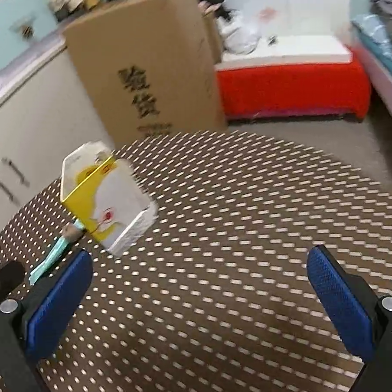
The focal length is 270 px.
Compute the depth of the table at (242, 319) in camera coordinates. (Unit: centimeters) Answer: Depth: 18.7 cm.
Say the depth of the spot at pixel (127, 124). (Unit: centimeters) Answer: Close to 105.5 cm.
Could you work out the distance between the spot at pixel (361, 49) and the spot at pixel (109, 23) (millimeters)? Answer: About 1229 mm apart.
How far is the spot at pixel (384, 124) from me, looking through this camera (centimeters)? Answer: The depth is 116.2 cm.
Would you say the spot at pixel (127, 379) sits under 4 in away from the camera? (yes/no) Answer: No.
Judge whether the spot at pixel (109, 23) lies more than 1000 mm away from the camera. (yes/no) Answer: No.
